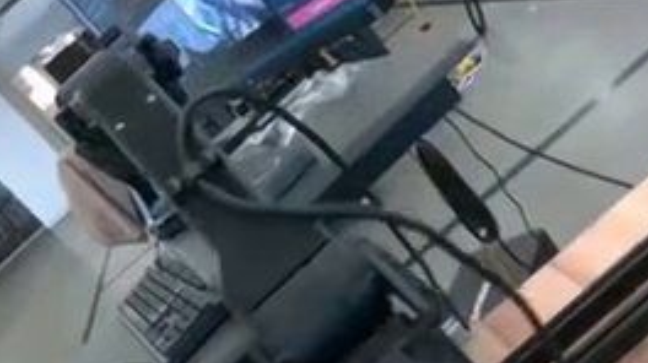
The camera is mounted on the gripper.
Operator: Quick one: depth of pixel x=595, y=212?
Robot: 2374 mm or so.
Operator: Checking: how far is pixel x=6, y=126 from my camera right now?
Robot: I'd estimate 4710 mm.
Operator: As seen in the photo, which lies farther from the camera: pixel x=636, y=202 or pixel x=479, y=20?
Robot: Probably pixel x=479, y=20.
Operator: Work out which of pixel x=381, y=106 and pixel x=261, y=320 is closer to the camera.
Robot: Pixel x=261, y=320, by the look of it.
